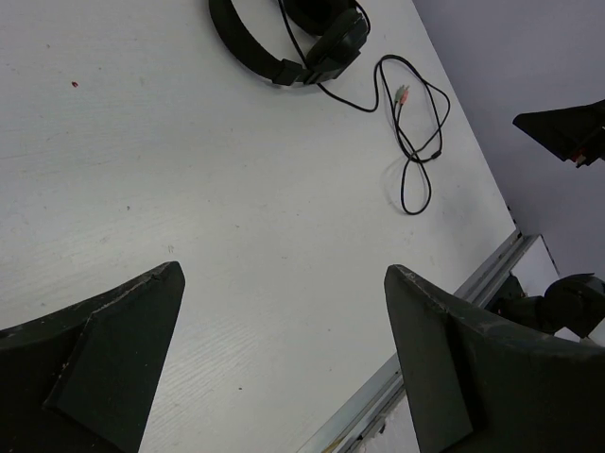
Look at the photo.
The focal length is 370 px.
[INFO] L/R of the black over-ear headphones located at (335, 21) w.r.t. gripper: right
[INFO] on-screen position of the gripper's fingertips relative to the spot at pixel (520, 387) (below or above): above
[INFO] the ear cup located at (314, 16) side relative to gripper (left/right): right
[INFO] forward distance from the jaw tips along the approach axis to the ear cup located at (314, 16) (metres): 0.423
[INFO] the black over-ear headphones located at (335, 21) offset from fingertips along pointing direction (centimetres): 36.9
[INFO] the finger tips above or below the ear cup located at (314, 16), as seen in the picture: below
